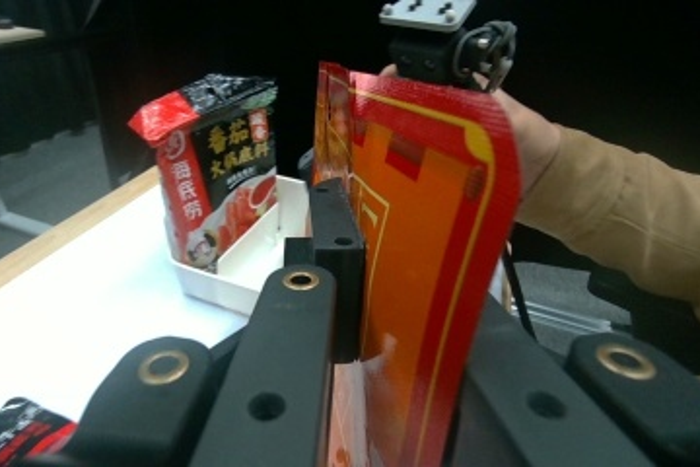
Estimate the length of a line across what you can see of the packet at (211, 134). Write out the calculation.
Actual size ~ 16.1 cm
Edge pixels: (194, 81), (244, 233)
Size in the image = sqrt((244 - 194)**2 + (233 - 81)**2) = 160 px
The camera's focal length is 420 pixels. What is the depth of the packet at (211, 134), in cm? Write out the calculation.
Depth = focal length * actual size / size in the image = 420 * 16.1 / 160 = 42.3 cm
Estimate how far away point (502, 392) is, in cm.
5.3
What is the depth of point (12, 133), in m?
2.097
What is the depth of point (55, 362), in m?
0.374
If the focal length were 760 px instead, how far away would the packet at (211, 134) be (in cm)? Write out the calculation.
Depth = focal length * actual size / size in the image = 760 * 16.1 / 160 = 76.5 cm
